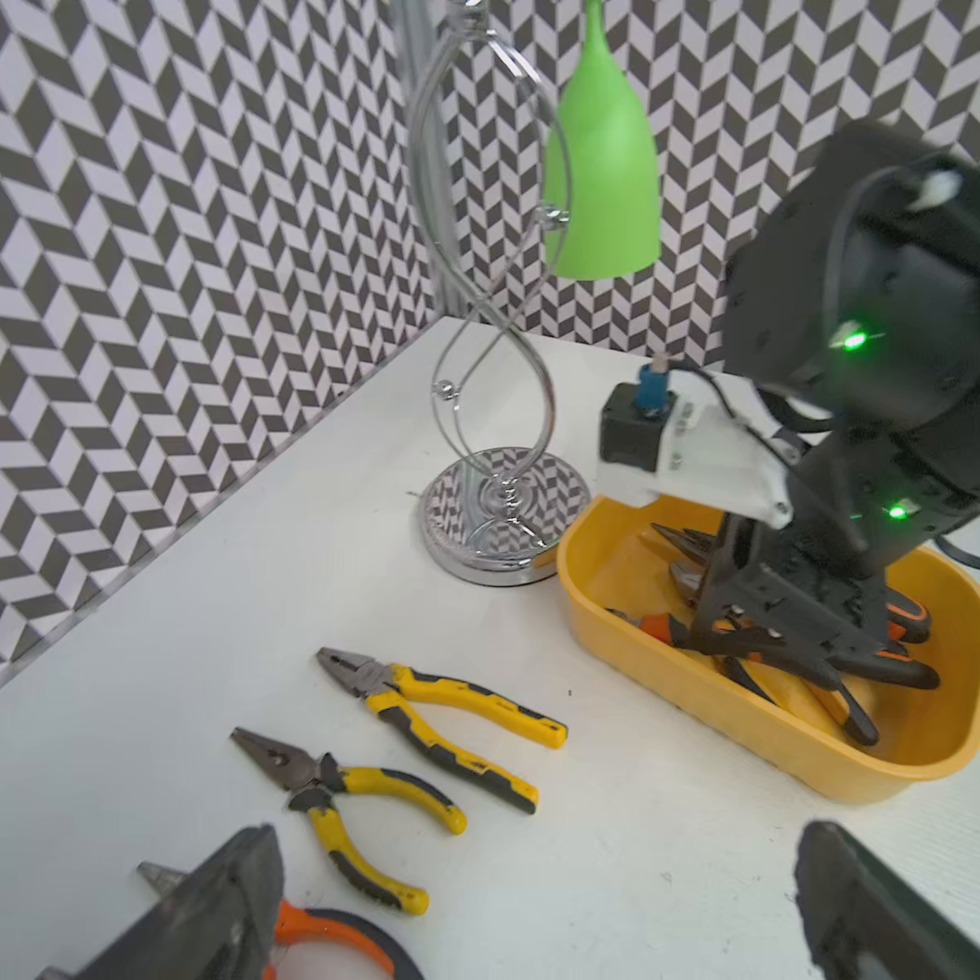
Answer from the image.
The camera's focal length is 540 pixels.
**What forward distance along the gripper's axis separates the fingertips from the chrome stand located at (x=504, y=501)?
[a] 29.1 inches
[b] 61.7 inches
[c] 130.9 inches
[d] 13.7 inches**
[d] 13.7 inches

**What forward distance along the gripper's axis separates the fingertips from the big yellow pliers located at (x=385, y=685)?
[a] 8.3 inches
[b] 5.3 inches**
[a] 8.3 inches

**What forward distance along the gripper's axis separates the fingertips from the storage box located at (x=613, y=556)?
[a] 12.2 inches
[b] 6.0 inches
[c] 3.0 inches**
[a] 12.2 inches

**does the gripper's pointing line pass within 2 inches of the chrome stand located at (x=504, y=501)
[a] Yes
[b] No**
[b] No

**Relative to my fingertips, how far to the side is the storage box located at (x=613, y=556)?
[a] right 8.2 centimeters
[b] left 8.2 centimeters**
[a] right 8.2 centimeters

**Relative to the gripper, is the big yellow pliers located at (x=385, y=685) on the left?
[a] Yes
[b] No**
[a] Yes

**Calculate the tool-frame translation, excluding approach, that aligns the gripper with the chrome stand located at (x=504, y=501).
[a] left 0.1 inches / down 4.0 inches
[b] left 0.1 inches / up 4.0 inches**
[a] left 0.1 inches / down 4.0 inches

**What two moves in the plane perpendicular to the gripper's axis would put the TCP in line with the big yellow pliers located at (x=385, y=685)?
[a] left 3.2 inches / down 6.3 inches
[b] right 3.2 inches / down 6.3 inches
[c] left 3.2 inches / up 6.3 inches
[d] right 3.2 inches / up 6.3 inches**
[a] left 3.2 inches / down 6.3 inches

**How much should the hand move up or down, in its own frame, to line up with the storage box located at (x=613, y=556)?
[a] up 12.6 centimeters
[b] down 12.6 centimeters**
[b] down 12.6 centimeters

